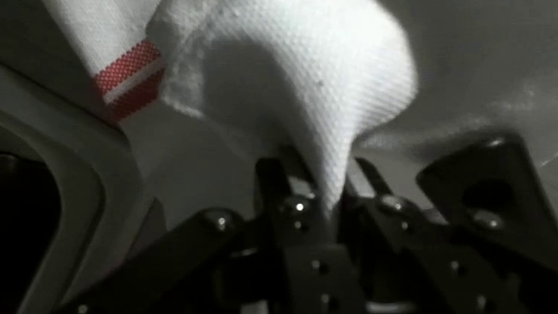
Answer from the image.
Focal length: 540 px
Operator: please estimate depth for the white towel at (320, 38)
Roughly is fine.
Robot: 14 cm
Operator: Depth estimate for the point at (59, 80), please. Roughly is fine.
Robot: 25 cm
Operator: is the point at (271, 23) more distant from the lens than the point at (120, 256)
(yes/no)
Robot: No
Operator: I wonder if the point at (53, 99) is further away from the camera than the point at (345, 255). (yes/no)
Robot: Yes
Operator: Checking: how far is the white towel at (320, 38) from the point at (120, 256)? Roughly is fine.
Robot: 20 cm
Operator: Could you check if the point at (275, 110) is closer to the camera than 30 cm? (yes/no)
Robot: Yes
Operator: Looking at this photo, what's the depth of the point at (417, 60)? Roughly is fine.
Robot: 16 cm
